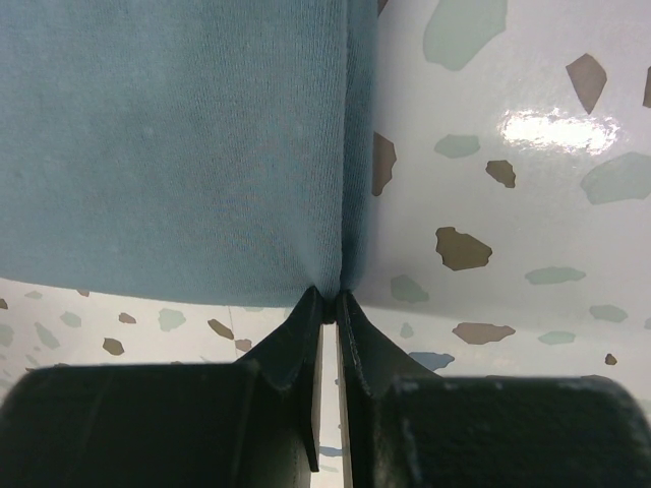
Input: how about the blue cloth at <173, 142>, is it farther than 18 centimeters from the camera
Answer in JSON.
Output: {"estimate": false}
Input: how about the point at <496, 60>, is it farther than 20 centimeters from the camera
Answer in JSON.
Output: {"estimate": false}
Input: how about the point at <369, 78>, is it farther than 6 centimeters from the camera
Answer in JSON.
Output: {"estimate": true}
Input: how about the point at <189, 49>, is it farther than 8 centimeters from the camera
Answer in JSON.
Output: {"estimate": true}
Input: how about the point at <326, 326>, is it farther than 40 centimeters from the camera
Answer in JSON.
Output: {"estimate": false}
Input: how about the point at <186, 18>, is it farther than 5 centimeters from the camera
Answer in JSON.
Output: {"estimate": true}
